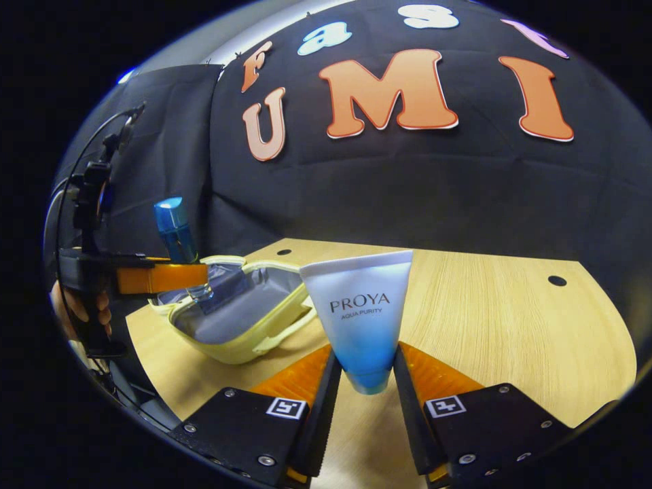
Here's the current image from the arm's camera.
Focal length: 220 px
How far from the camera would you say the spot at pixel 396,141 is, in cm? ~46.2 cm
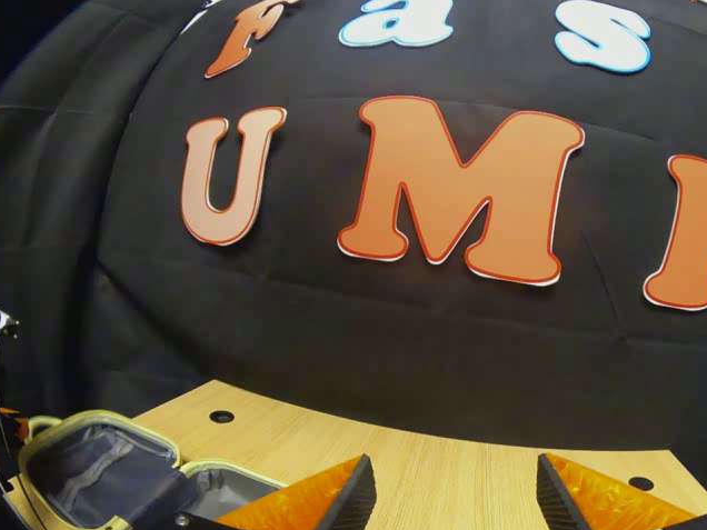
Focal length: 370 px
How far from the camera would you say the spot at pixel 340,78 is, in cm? ~58.3 cm
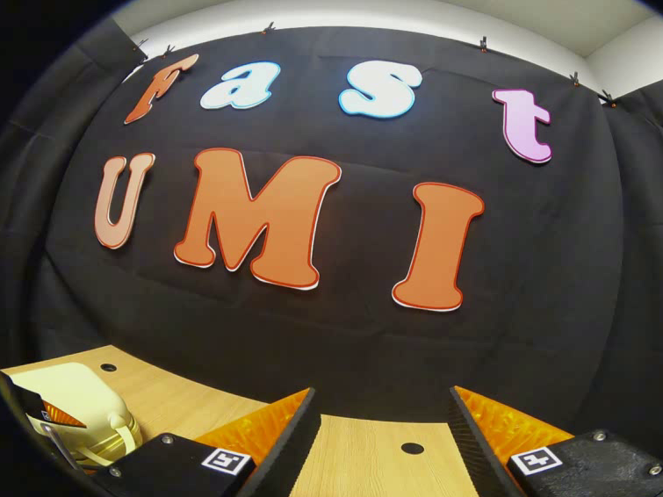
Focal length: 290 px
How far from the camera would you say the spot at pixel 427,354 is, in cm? ~54.0 cm
